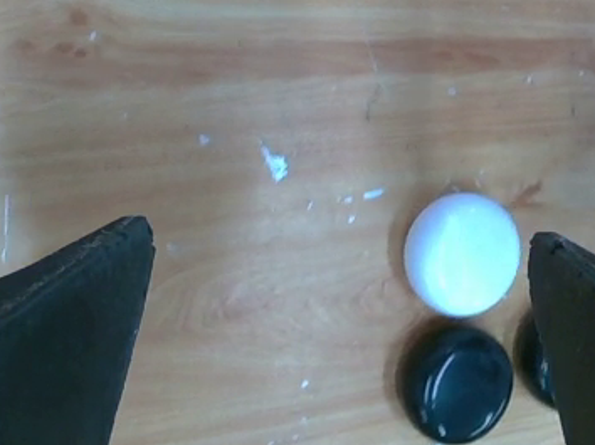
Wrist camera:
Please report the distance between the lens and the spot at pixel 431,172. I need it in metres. 0.27 metres
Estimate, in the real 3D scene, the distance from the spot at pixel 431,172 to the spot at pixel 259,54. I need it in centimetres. 9 centimetres
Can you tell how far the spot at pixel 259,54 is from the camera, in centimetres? 24 centimetres
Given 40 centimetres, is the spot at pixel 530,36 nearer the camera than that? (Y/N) Y
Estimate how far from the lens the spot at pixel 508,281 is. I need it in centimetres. 26 centimetres
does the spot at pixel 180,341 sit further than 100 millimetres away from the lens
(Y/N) Y
